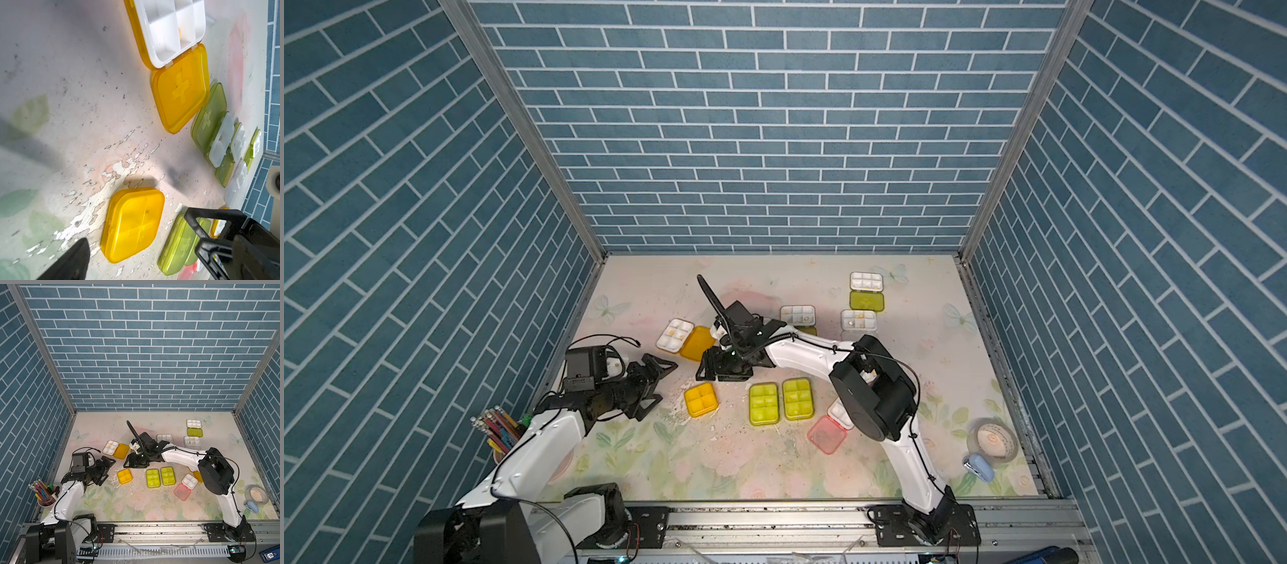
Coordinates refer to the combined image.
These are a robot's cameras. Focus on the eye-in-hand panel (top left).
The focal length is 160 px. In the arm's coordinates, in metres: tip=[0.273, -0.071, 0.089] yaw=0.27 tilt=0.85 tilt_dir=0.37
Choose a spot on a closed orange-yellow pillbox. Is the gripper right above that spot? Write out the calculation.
Closed orange-yellow pillbox: at (133, 224)
Spot straight below the gripper: (96, 186)
Error right in the image ≈ 0.025 m
Error up in the image ≈ -0.049 m
Image right, in the arm's axes = (cos(yaw), sin(yaw)) = (cos(0.27), sin(0.27)) = (0.964, 0.267)
Image up, in the arm's axes = (-sin(yaw), cos(yaw)) = (-0.267, 0.964)
Move = error right · image right + error up · image up = 0.025 · (0.964, 0.267) + (-0.049) · (-0.267, 0.964) = (0.037, -0.041) m
Target = tip + move = (0.273, -0.071) + (0.037, -0.041) = (0.310, -0.112) m
Distance to move = √(0.037² + (-0.041)²) = 0.055 m
Lined up (within 0.02 m)? 0.055 ≥ 0.02, so no
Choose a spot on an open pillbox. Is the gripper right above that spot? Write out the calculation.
Open pillbox: at (169, 48)
Spot straight below the gripper: (96, 186)
Error right in the image ≈ 0.085 m
Error up in the image ≈ 0.110 m
Image right, in the arm's axes = (cos(yaw), sin(yaw)) = (cos(0.27), sin(0.27)) = (0.964, 0.267)
Image up, in the arm's axes = (-sin(yaw), cos(yaw)) = (-0.267, 0.964)
Move = error right · image right + error up · image up = 0.085 · (0.964, 0.267) + 0.110 · (-0.267, 0.964) = (0.053, 0.129) m
Target = tip + move = (0.273, -0.071) + (0.053, 0.129) = (0.326, 0.058) m
Distance to move = √(0.053² + 0.129²) = 0.139 m
Lined up (within 0.02 m)? 0.139 ≥ 0.02, so no
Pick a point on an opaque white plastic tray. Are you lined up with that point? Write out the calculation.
Opaque white plastic tray: at (174, 26)
Spot straight below the gripper: (96, 186)
Error right in the image ≈ 0.085 m
Error up in the image ≈ 0.126 m
Image right, in the arm's axes = (cos(yaw), sin(yaw)) = (cos(0.27), sin(0.27)) = (0.964, 0.267)
Image up, in the arm's axes = (-sin(yaw), cos(yaw)) = (-0.267, 0.964)
Move = error right · image right + error up · image up = 0.085 · (0.964, 0.267) + 0.126 · (-0.267, 0.964) = (0.048, 0.144) m
Target = tip + move = (0.273, -0.071) + (0.048, 0.144) = (0.321, 0.073) m
Distance to move = √(0.048² + 0.144²) = 0.152 m
Lined up (within 0.02 m)? 0.152 ≥ 0.02, so no
